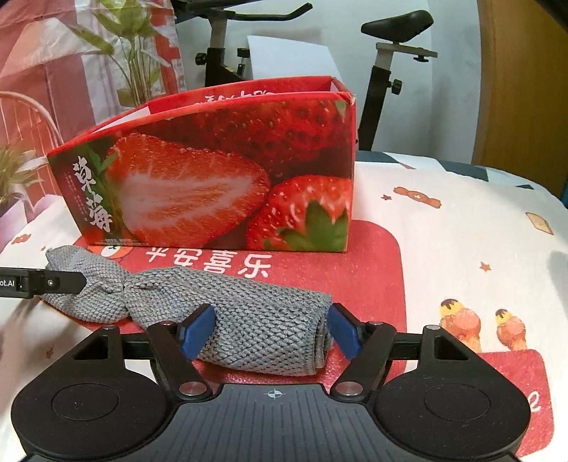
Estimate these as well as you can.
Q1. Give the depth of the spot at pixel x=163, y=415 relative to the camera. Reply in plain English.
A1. That's 0.045 m.

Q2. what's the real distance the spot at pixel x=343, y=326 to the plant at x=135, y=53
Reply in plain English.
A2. About 0.822 m apart.

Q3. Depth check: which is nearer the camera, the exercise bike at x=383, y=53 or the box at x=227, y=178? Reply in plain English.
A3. The box, I think.

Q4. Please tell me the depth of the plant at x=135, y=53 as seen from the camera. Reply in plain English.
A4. It's roughly 0.519 m from the lens.

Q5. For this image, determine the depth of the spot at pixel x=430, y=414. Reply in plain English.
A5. About 0.041 m from the camera.

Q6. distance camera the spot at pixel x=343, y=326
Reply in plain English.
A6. The depth is 0.105 m.

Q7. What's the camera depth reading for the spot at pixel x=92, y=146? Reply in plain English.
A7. About 0.184 m from the camera.

